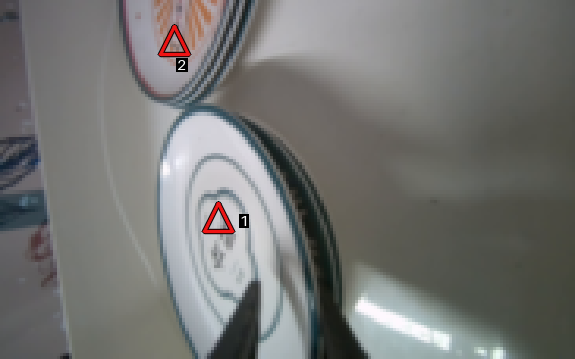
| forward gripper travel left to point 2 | 5.5 inches |
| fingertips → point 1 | 2.9 inches |
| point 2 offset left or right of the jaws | 3.7 inches to the left |
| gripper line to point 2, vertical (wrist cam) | 4.2 inches up |
